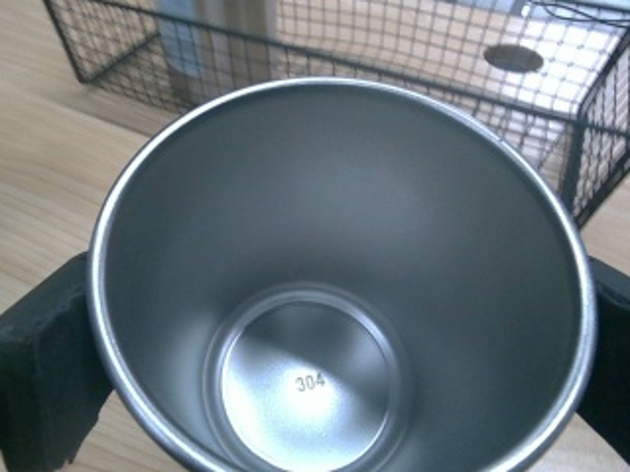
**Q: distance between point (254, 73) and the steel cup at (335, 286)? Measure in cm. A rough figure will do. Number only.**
24

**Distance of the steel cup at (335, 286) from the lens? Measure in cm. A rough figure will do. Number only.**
12

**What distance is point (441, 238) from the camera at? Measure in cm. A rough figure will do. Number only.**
9

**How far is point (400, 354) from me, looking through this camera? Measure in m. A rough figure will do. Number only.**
0.11

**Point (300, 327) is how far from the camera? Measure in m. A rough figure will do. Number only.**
0.12

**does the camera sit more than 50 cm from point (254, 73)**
nope

